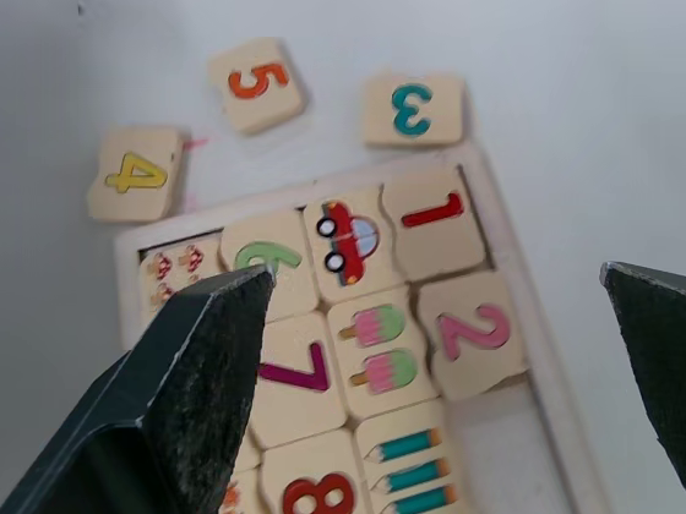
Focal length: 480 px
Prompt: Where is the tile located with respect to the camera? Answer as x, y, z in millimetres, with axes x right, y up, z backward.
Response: [23, -19, -146]

